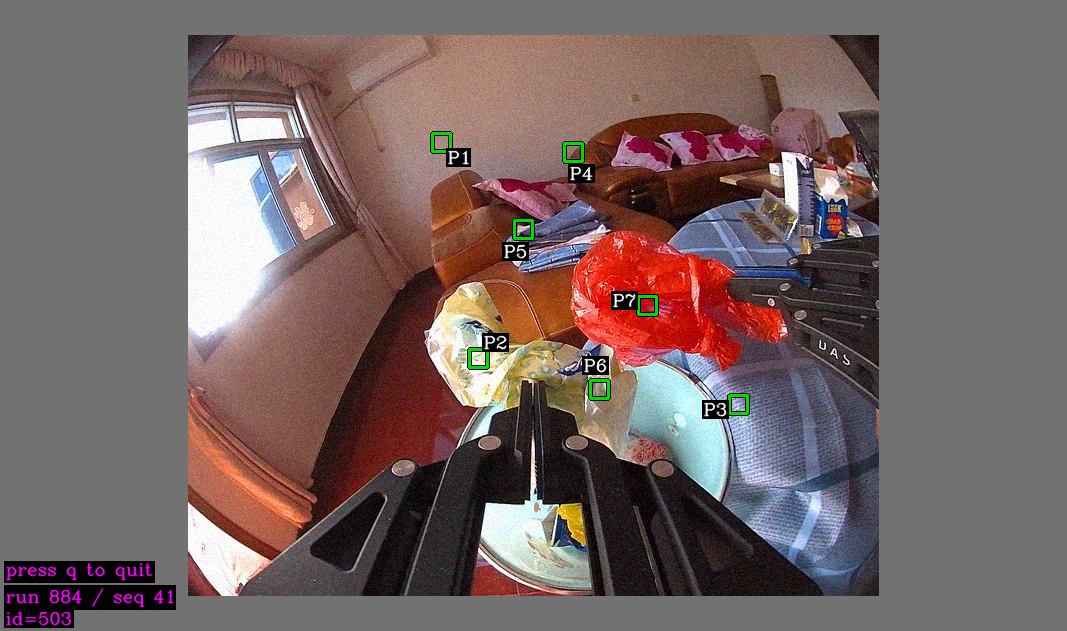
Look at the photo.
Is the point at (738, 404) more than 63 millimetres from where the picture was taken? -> Yes.
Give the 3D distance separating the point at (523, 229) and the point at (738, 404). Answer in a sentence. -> Measured in 3D, the distance from the point at (523, 229) to the point at (738, 404) is 1160 millimetres.
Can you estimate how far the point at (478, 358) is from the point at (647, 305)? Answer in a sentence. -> Measured in 3D, the distance from the point at (647, 305) to the point at (478, 358) is 110 millimetres.
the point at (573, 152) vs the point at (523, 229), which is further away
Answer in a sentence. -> Of the two, the point at (573, 152) and the point at (523, 229), the farther is the point at (573, 152).
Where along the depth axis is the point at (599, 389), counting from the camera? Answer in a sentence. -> Looking through the camera, the point at (599, 389) is about 109 millimetres away.
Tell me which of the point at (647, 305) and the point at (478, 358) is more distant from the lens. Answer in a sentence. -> From the camera's viewpoint, the farther of the point at (647, 305) and the point at (478, 358) is the point at (647, 305).
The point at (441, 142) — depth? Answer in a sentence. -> The camera is separated from the point at (441, 142) by 2066 millimetres.
